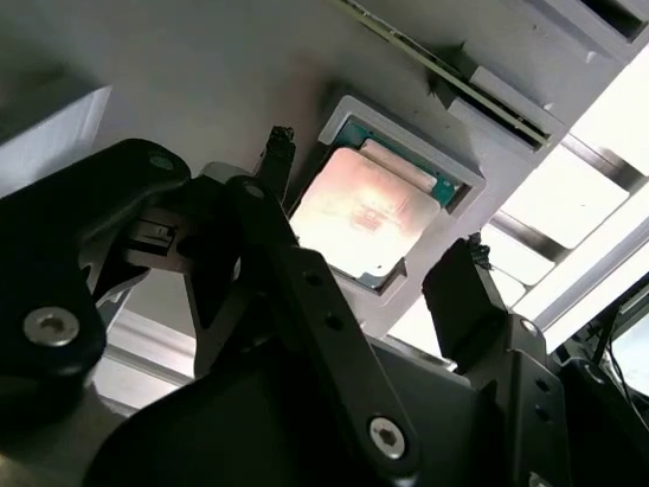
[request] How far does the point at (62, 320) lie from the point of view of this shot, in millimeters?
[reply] Approx. 63 millimeters.
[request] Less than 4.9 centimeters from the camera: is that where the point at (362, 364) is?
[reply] No.
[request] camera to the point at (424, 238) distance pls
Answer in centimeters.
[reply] Approx. 18.4 centimeters.
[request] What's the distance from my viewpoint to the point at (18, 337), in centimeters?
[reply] Approx. 5.9 centimeters.
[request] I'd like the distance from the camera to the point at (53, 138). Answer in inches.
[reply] Approx. 5.5 inches.
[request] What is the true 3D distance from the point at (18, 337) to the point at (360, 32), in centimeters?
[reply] Approx. 12.6 centimeters.
